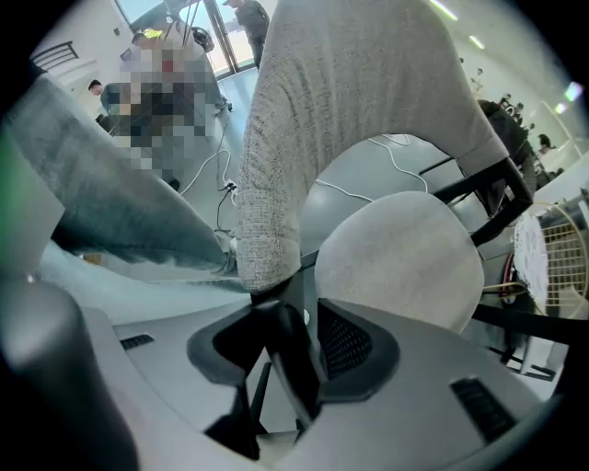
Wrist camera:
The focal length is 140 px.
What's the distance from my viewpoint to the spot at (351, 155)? about 86.1 cm
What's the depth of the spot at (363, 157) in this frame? about 84.4 cm
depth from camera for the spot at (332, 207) about 75.9 cm
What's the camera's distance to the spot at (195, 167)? about 100.7 cm
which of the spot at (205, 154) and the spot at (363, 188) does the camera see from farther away the spot at (205, 154)
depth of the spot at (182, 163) about 107.2 cm
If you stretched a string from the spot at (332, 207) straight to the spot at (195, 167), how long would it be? about 120.3 cm
